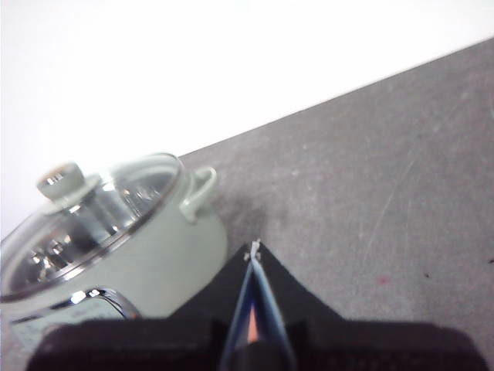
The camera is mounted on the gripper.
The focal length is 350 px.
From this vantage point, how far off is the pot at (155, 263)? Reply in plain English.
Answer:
It's about 13 inches away.
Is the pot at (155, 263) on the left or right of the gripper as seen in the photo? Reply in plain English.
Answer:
Left for the pot at (155, 263).
